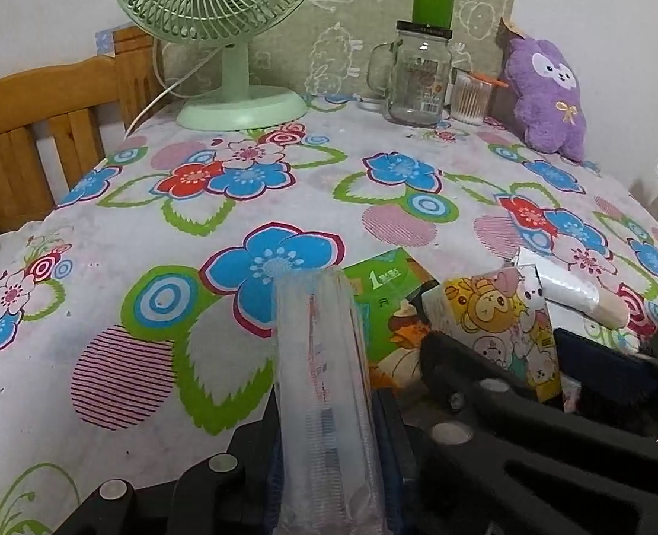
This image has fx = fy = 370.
How far off is the surface at column 528, row 407 from whoever took this picture? A rough figure will do.
Estimated at 0.07 metres.
Estimate depth: the surface at column 540, row 116. A rough figure will do.
Depth: 0.45 metres.
What's the 3D distance the surface at column 528, row 407 to the surface at column 155, row 88? A rough figure will do.
0.62 metres
does the camera sit more than 0.5 metres from the surface at column 142, row 259
True or false?
false
Can you tell how far the surface at column 304, row 512 is from the camera? A rough figure will do.
It's roughly 0.08 metres from the lens.
